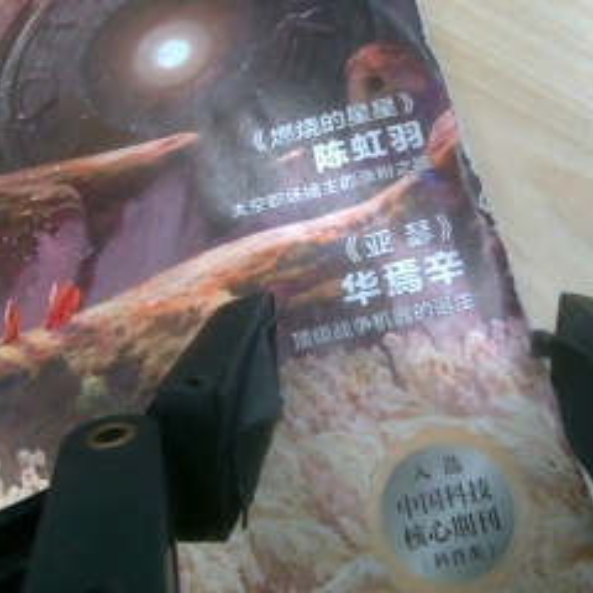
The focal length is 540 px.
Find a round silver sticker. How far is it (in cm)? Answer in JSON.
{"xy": [448, 500], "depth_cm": 8.6}
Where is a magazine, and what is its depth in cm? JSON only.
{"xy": [127, 161], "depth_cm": 13.0}
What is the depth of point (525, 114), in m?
0.14
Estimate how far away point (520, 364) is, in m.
0.09
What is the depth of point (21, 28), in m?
0.15
